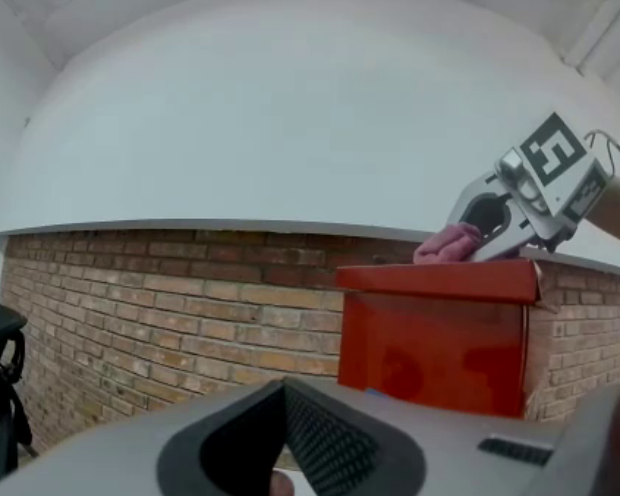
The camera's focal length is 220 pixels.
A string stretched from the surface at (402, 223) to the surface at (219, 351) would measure 0.593 meters.
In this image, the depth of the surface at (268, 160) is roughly 0.541 meters.
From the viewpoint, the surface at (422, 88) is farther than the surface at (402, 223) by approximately 0.098 meters.
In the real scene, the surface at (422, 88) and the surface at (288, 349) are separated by 0.880 meters, point to point.
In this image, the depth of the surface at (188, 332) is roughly 0.577 meters.
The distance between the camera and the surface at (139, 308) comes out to 0.598 meters.
